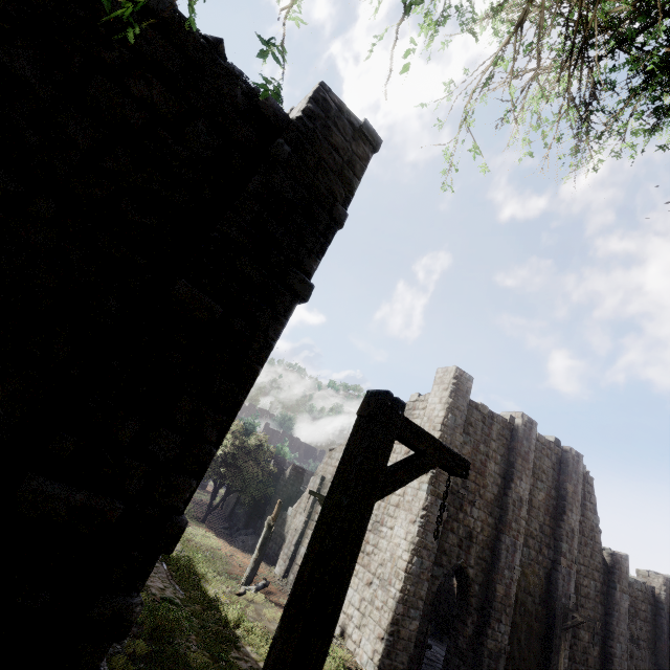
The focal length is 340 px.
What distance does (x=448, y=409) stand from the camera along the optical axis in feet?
50.9

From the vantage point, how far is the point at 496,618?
14.2 metres

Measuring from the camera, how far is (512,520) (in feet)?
51.9

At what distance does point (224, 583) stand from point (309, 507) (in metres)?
7.21

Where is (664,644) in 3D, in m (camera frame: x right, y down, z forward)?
(18.78, 17.65, 19.11)

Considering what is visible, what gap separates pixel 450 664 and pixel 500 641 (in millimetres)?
2430

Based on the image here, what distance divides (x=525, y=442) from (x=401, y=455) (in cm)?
652

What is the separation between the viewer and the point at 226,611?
36.8 ft

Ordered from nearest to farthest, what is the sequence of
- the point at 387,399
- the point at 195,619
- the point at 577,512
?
1. the point at 387,399
2. the point at 195,619
3. the point at 577,512

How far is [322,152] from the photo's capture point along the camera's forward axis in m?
4.80

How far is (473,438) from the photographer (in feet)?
53.7

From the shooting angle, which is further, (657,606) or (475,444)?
(657,606)

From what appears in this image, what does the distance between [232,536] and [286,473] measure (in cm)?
576

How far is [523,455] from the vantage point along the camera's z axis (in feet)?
56.0

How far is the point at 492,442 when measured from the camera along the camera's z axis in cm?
1686

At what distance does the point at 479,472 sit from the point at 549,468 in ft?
17.6

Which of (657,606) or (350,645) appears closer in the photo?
(350,645)

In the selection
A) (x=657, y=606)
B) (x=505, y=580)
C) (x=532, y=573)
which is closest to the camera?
(x=505, y=580)

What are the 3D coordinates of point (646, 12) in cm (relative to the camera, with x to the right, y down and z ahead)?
(258, -267, 277)

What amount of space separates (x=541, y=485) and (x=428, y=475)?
26.4 ft

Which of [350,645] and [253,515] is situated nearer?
[350,645]

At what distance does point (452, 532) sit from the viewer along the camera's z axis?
48.0 ft

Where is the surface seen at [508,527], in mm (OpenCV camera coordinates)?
(8073, 8951, 15609)
